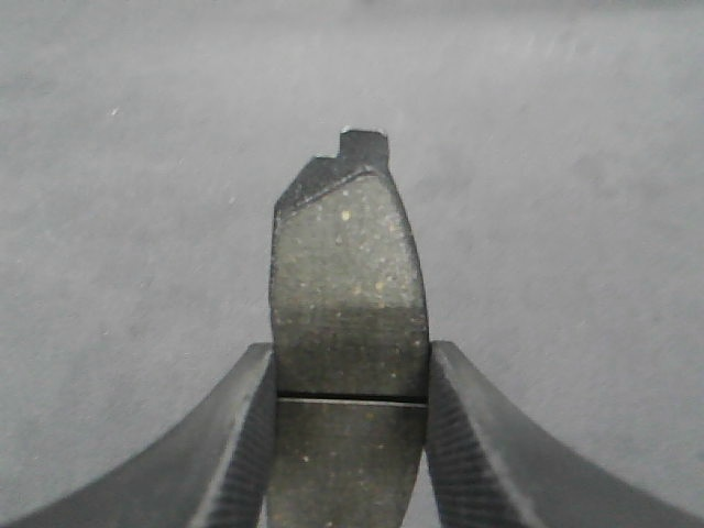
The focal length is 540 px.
depth reading for the point at [39, 316] (cm): 38.2
depth reading for the point at [110, 270] (cm): 40.3
depth reading for the point at [77, 96] (cm): 54.6
depth reading for the point at [508, 144] (cm): 45.6
depth reading for the point at [421, 452] (cm): 10.2
depth reading for the point at [34, 310] (cm): 38.6
the point at [228, 265] range from camera (cm): 39.5
